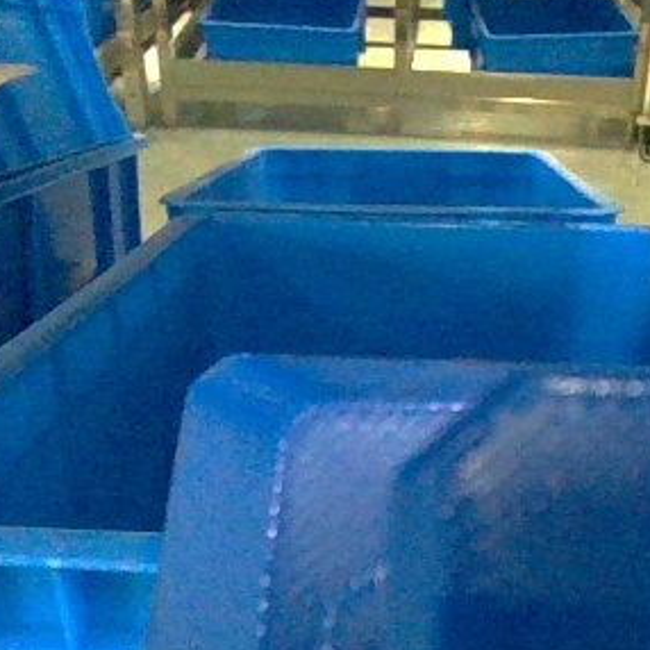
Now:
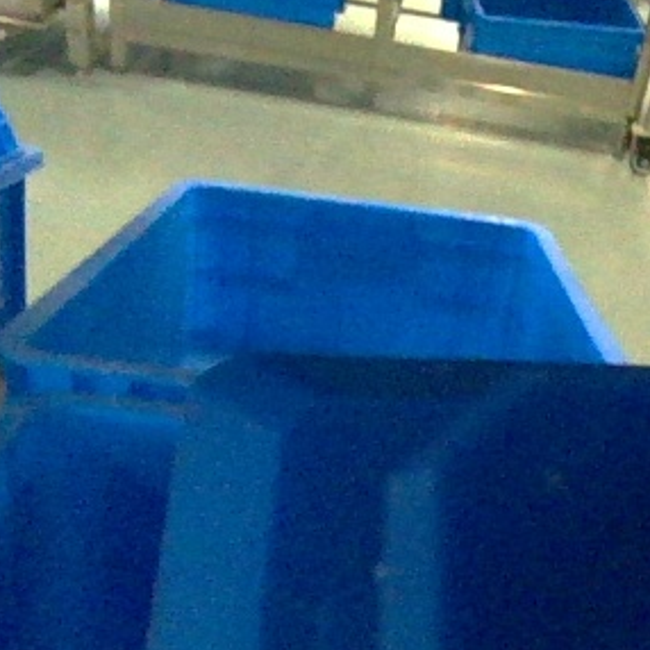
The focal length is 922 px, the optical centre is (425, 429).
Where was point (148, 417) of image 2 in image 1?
[273, 220]
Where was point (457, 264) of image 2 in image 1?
[480, 188]
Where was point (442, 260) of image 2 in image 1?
[467, 186]
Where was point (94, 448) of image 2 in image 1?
[239, 245]
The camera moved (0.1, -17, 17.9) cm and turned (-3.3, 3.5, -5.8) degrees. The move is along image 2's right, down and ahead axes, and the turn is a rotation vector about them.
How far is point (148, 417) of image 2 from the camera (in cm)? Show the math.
Match in image 1: (273, 220)
Lens distortion: small
With the camera's turn undone = (273, 220) rotated by (3.3, -3.5, 5.8) degrees = (237, 143)
Shift in y = 143 - 417 = -274 px
Pixels from centre = 143 - 429 = -286 px
Depth = (focal length * move down - pixels from centre * move ahead) / shift = (922 * (-17) - (-286) * 17.9) / (-274) = (-15674 - (-5119.4)) / (-274) = -10554.6 / (-274) = 38.5 cm
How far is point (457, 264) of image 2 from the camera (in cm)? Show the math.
Match in image 1: (480, 188)
Lens distortion: small
With the camera's turn undone = (480, 188) rotated by (3.3, -3.5, 5.8) degrees = (451, 135)
Shift in y = 135 - 264 = -129 px
Pixels from centre = 135 - 429 = -294 px
Depth = (focal length * move down - pixels from centre * move ahead) / shift = (922 * (-17) - (-294) * 17.9) / (-129) = (-15674 - (-5262.6)) / (-129) = -10411.4 / (-129) = 80.7 cm
